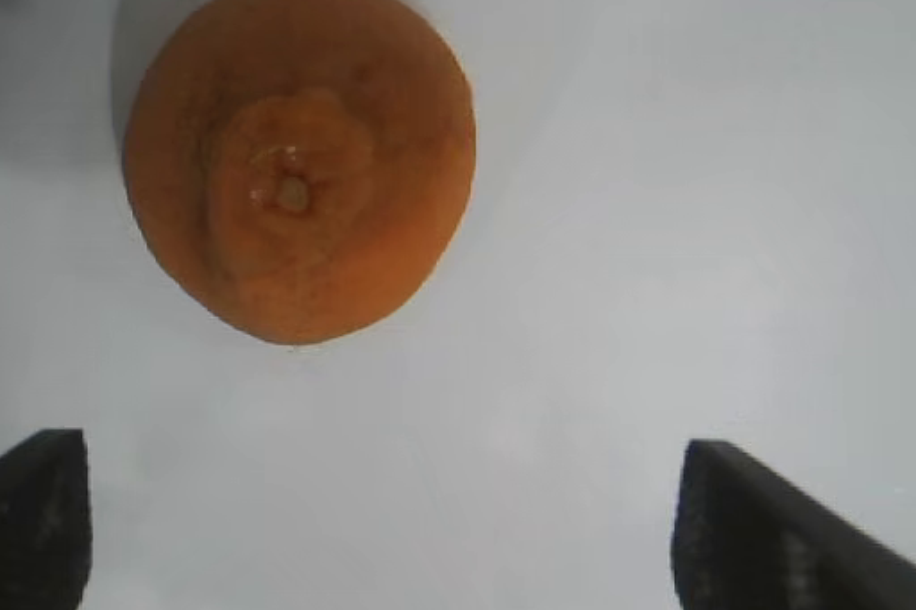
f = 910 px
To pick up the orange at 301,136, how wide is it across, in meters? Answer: 0.08 m
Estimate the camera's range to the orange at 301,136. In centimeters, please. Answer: 18 cm
